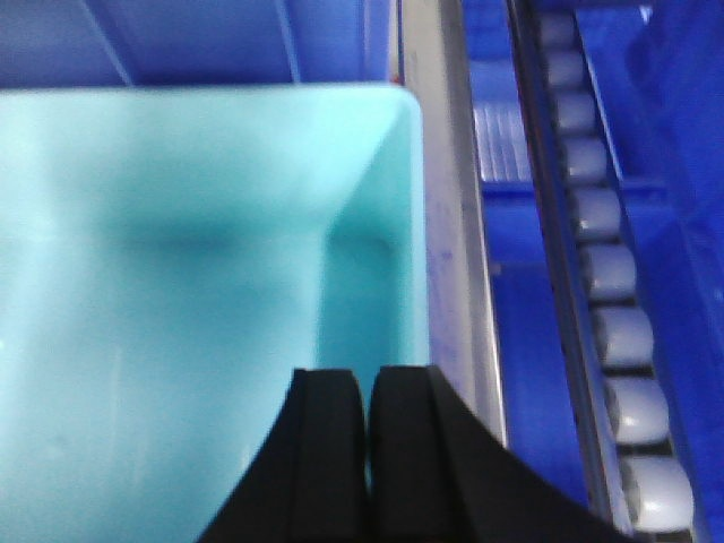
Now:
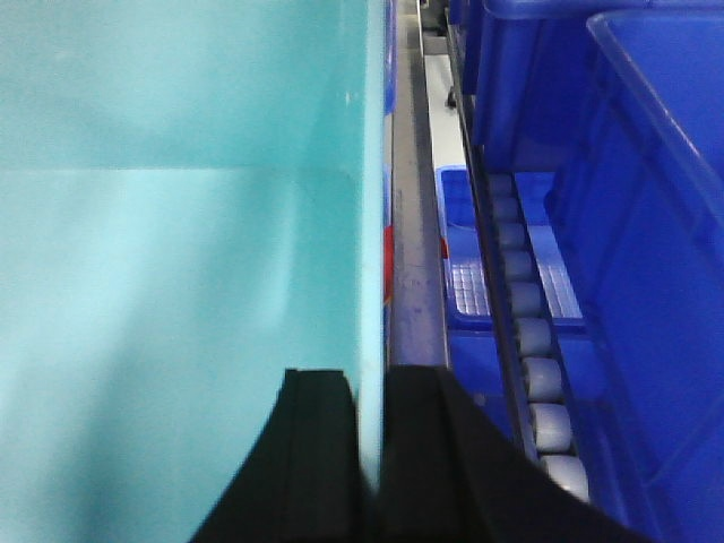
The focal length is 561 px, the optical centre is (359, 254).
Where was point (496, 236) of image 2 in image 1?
[551, 113]
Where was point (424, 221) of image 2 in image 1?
[450, 100]
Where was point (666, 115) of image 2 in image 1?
out of view
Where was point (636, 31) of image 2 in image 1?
out of view
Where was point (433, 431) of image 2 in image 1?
on the gripper
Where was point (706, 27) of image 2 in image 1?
out of view
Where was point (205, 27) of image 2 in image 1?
out of view
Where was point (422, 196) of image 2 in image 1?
[445, 57]
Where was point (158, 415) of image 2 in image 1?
out of view
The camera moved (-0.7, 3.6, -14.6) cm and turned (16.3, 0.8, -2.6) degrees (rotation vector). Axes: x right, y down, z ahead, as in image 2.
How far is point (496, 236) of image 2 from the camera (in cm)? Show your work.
In image 1: (551, 113)
Lens distortion: small
Without the rotation = (551, 113) rotated by (-16.3, -0.8, 2.6) degrees = (540, 284)
Disparity in y = 284 - 236 = 48 px
Pixels from centre = 284 - 254 = 30 px
Depth = (focal length · move down - pixels from centre · move ahead) / disparity = (561 · 3.6 - 30 · (-14.6)) / 48 = (2019.6 - (-438)) / 48 = 2457.6 / 48 = 51.2 cm
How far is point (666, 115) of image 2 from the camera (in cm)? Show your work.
In image 1: out of view, so can't triangulate
Depth by eye ≈ 29.5 cm
